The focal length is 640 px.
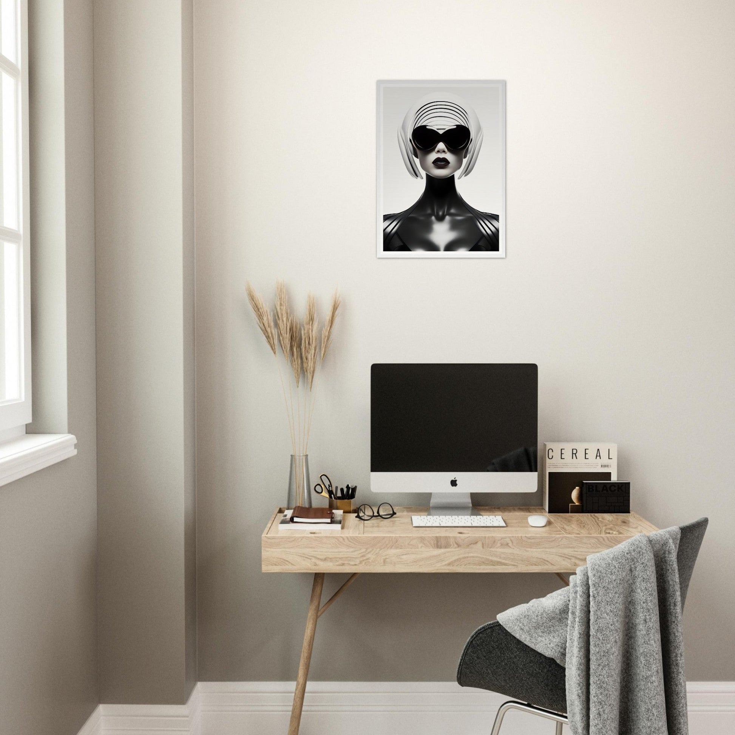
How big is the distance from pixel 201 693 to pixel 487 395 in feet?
4.80

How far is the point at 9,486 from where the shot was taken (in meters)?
1.57

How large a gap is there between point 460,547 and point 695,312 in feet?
3.93

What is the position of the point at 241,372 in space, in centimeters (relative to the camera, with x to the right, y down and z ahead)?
(-45, 2, 227)

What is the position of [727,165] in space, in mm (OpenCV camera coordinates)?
(1257, -707, 2248)

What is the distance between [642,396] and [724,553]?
634 millimetres

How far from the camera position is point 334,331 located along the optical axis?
2268 mm

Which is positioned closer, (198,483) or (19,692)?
(19,692)

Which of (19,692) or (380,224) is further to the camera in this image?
(380,224)

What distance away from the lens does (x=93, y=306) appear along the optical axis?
6.80ft

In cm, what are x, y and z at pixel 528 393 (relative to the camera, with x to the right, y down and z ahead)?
(52, 9, 209)

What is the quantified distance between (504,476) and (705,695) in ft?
3.70

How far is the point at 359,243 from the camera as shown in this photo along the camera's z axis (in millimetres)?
2256

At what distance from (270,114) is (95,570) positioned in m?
1.65

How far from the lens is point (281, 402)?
2271 millimetres

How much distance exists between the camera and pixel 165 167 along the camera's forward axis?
209 centimetres

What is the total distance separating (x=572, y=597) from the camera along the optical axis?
1.39 metres

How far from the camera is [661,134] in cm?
225

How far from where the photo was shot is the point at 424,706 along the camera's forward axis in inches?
89.5

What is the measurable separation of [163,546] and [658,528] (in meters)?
1.70

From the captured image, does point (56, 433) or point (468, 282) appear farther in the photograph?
point (468, 282)
